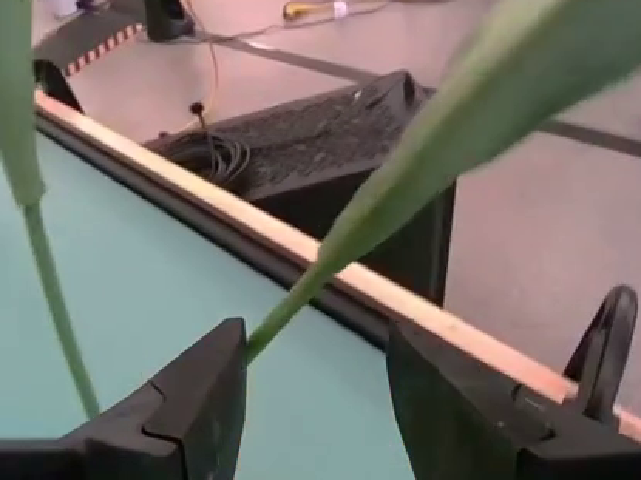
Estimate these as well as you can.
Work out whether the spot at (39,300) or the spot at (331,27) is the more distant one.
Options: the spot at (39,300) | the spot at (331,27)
the spot at (331,27)

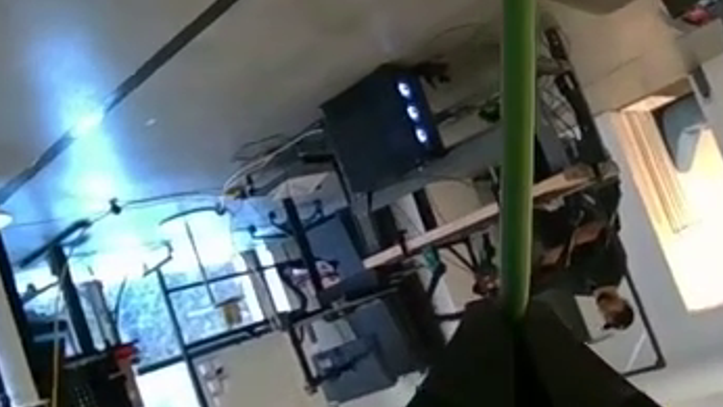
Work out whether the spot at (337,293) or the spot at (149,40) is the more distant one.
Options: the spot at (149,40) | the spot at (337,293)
the spot at (337,293)

